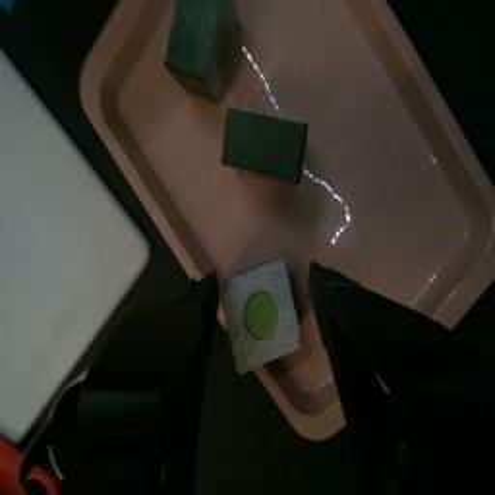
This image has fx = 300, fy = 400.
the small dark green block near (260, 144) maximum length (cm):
3.5
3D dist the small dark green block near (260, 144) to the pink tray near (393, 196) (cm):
8.4
